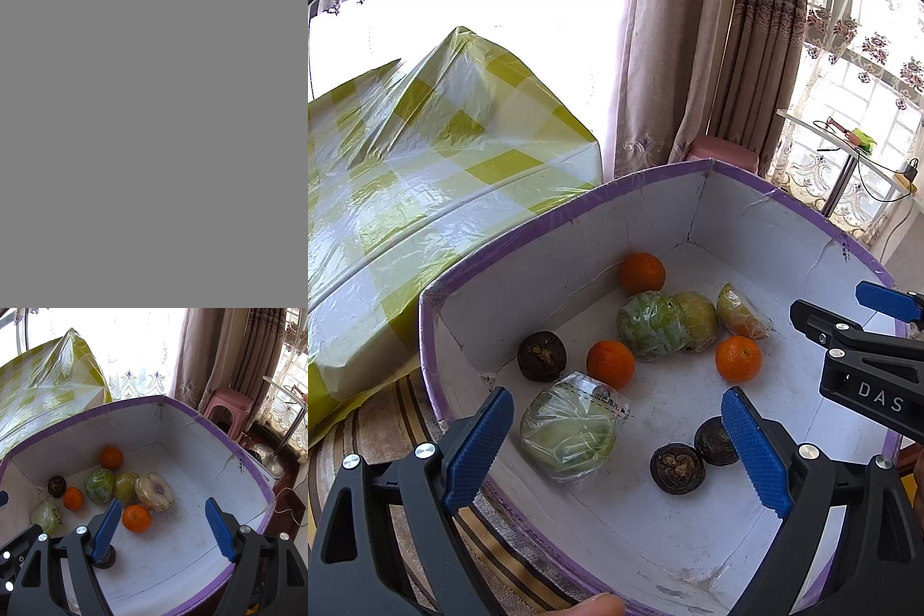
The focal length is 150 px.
**Question:** Estimate how far from the lens the spot at pixel (x=96, y=477) is. Roughly is fine. Reply in plain English.
**Answer:** It's about 0.21m away.

**Question:** Camera-to-orange at (x=136, y=518) range? Roughly is fine. Reply in plain English.
**Answer:** Depth: 0.18m.

**Question:** Report the depth value at the spot at pixel (x=131, y=447). Roughly is fine. Reply in plain English.
**Answer:** I'd say 0.29m.

**Question:** Figure out whether the spot at pixel (x=207, y=391) or the spot at pixel (x=75, y=502) is nearer the camera. Reply in plain English.
**Answer:** The spot at pixel (x=75, y=502) is closest.

